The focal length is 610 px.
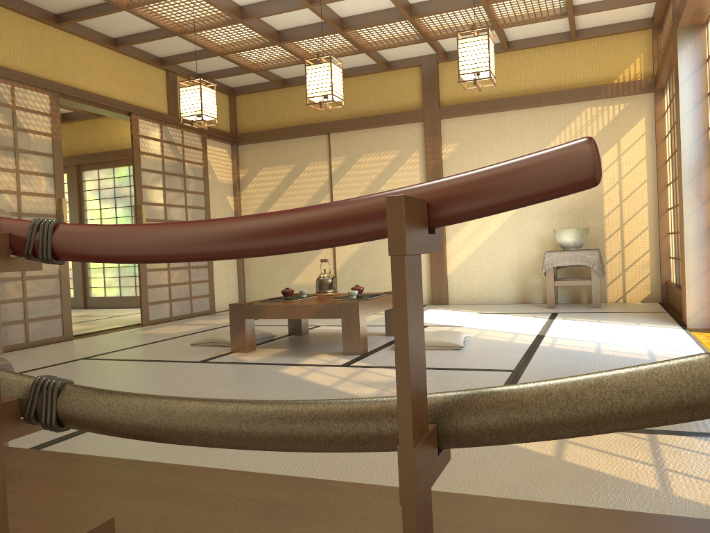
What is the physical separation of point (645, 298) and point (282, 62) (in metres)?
4.88

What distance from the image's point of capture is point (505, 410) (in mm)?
708

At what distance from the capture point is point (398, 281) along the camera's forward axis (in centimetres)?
65

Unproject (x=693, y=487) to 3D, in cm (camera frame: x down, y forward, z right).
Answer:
(60, 166, 91)

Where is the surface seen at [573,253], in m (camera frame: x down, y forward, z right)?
(-0.13, 6.26, 2.22)

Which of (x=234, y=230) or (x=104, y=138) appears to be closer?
(x=234, y=230)

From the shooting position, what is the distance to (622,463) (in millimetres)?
1863

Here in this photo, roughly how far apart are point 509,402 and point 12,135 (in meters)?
5.54

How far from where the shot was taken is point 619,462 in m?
1.87

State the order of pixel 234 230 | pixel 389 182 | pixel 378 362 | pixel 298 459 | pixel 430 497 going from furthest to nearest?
pixel 389 182
pixel 378 362
pixel 298 459
pixel 234 230
pixel 430 497

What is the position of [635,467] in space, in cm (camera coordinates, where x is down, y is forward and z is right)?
(60, 182, 83)

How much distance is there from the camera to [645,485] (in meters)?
1.69

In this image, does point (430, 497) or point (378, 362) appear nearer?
point (430, 497)

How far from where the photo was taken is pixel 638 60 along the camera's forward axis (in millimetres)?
6569

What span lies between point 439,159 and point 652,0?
8.76ft

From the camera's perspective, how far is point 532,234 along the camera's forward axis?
7.04 meters

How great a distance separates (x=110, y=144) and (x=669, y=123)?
7.52 metres

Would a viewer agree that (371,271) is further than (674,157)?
Yes

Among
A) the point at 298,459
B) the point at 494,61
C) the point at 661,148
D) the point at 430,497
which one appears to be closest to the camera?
the point at 430,497

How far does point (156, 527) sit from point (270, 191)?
726cm

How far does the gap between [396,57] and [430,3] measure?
5.23ft

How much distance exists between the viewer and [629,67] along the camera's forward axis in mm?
6601

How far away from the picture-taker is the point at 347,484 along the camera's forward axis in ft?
4.77
